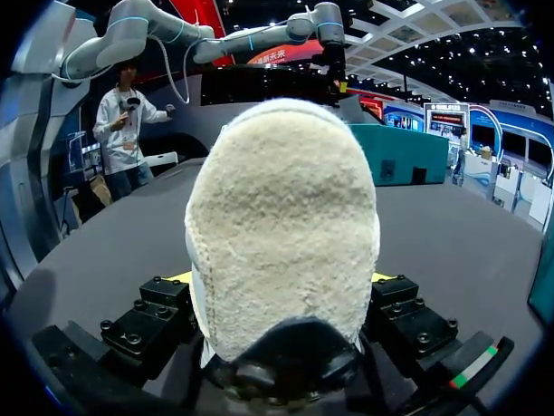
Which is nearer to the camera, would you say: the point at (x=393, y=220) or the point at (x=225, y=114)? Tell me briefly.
The point at (x=393, y=220), by the look of it.

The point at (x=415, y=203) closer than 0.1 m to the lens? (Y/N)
N

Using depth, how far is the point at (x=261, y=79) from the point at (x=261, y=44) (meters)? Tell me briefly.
Approximately 2.007 m.

